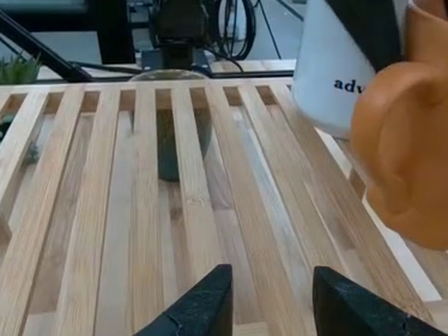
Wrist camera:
How far are you from the white mug located at (334, 63)? Measure from the fingertips. (Unit: metres)
The fingertips are 0.171 m from the white mug located at (334, 63).
